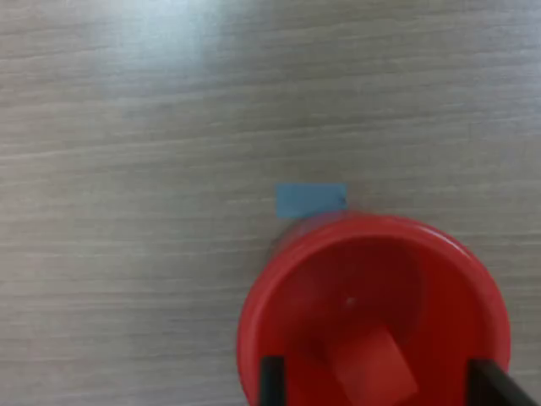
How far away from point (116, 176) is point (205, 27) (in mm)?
81

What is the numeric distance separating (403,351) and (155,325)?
4.74 inches

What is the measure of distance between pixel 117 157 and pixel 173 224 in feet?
0.14

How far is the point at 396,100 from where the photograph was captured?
241 millimetres

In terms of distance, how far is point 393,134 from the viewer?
0.24m

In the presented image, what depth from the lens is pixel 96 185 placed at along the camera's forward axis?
0.25 metres

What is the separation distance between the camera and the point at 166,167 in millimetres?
245

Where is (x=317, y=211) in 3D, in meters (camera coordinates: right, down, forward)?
(0.023, 0.003, 0.248)

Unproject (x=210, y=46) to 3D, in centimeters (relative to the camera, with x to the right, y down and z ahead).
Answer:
(-2.7, -7.3, 23.7)

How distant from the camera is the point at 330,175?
0.25 metres

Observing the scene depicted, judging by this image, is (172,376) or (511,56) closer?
(511,56)

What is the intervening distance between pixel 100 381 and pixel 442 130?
0.21 m

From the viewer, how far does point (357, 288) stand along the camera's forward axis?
0.814ft

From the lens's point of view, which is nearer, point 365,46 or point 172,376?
point 365,46

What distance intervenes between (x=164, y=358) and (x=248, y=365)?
0.301 ft

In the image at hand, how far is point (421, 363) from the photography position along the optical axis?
228mm

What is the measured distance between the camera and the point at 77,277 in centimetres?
25.3

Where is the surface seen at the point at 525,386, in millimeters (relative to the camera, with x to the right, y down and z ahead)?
(129, 92, 263)

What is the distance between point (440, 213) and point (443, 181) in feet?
0.05

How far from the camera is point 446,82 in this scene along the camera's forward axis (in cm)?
24.1
